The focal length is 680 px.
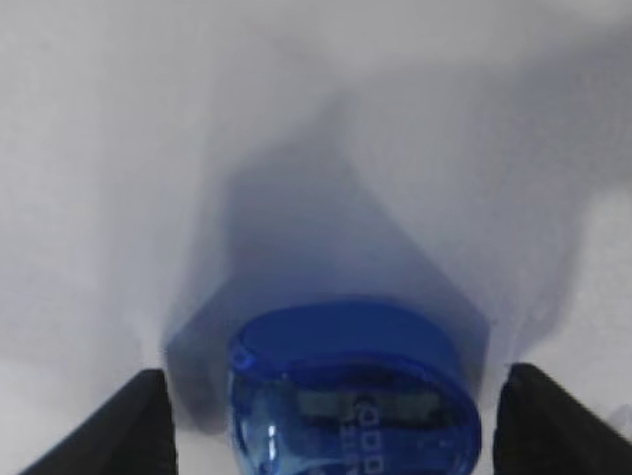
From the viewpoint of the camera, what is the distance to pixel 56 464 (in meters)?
0.088

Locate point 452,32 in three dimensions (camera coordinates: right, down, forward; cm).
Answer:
(2.0, -3.0, 9.9)

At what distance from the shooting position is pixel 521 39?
0.327 ft

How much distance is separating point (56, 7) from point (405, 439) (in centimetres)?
8.2

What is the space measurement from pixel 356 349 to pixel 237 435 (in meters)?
0.024

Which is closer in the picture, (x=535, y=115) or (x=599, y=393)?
(x=535, y=115)

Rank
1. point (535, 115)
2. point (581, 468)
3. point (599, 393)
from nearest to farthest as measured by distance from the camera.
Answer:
point (581, 468)
point (535, 115)
point (599, 393)

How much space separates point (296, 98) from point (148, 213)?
0.099 ft

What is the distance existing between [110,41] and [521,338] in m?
0.083

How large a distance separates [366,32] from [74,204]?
53mm

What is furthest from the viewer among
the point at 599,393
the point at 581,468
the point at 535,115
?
the point at 599,393

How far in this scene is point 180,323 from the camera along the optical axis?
11.9 cm

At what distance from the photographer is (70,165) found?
0.107m

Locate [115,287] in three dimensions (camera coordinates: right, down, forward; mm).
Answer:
(-34, 8, 116)

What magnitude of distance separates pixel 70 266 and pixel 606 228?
88 mm

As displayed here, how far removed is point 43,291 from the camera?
117 mm

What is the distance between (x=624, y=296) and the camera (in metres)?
0.117

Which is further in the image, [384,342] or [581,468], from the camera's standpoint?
[384,342]

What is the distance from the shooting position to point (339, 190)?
0.109m

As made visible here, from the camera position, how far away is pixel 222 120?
104 millimetres

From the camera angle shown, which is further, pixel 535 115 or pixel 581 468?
pixel 535 115

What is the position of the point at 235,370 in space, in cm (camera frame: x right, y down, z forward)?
(-1.3, 2.1, 10.7)

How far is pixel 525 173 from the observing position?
108 millimetres
